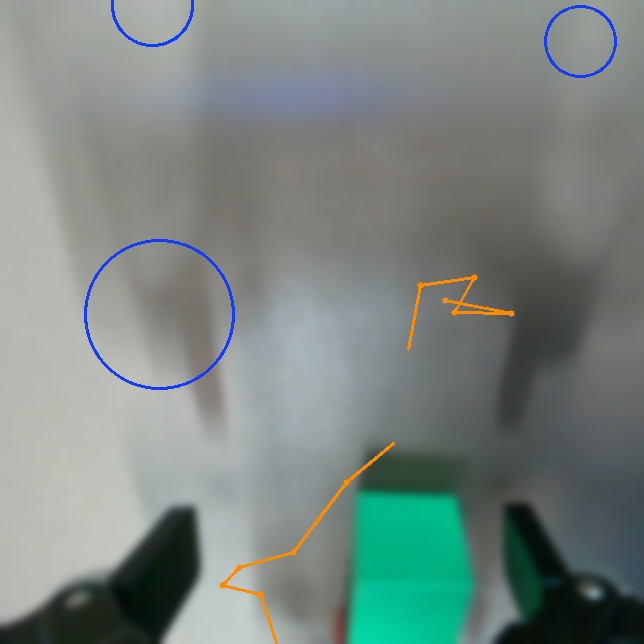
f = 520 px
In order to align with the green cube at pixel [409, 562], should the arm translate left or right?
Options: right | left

right

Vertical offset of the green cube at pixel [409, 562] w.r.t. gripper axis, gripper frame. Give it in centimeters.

Down: 0.9cm.

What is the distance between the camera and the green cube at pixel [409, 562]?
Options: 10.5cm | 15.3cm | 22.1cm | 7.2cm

15.3cm

